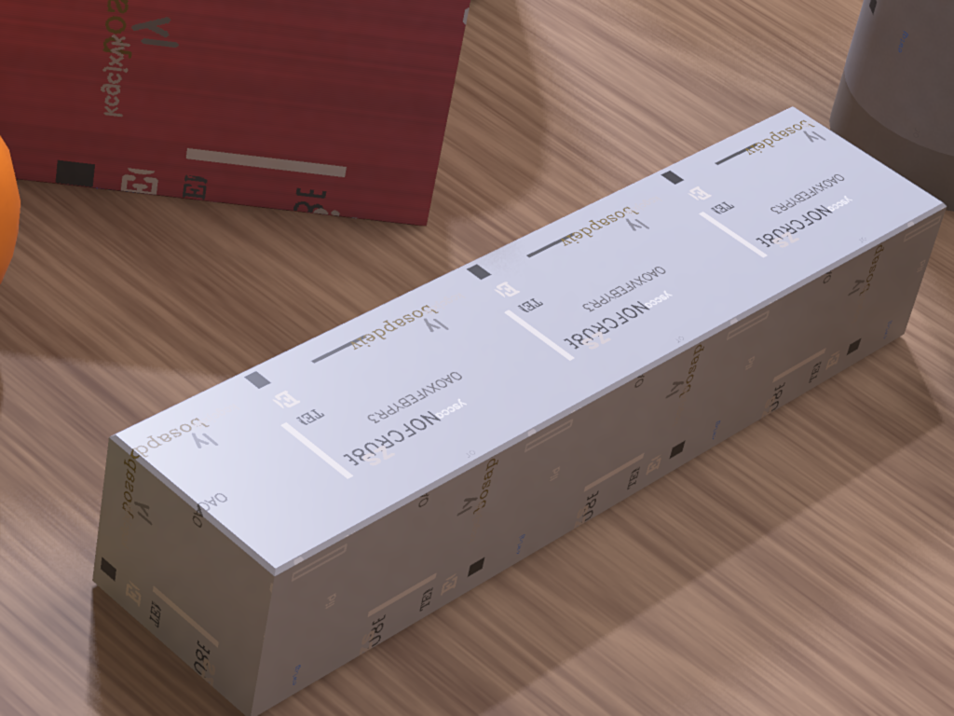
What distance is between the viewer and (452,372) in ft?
1.73

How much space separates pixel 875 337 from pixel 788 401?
0.095 ft

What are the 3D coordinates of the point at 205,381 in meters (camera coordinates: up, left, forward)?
(-0.005, 0.055, 0.571)

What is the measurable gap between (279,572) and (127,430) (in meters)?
0.04

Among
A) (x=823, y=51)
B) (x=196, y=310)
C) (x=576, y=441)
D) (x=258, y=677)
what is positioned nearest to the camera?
(x=258, y=677)

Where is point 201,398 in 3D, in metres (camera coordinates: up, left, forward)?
(-0.007, 0.049, 0.510)

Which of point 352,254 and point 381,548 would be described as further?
point 352,254

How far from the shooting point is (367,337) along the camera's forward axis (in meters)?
0.53

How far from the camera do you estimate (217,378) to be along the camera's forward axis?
572mm

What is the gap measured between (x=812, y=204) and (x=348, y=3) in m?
0.10

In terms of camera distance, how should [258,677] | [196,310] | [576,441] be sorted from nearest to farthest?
[258,677] → [576,441] → [196,310]

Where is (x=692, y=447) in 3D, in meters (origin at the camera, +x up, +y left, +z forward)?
(-0.018, -0.044, 0.574)

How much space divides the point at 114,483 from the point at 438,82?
0.454ft

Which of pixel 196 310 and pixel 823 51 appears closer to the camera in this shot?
pixel 196 310

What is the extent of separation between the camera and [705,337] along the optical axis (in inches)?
21.67

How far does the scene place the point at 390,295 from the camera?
604 mm

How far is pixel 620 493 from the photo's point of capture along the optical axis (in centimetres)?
56.0

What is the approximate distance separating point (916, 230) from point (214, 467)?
17.7 centimetres

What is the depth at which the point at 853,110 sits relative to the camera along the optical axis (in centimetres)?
66.9

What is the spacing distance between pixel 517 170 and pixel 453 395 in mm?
136

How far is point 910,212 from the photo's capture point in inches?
23.45

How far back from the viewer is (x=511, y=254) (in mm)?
560
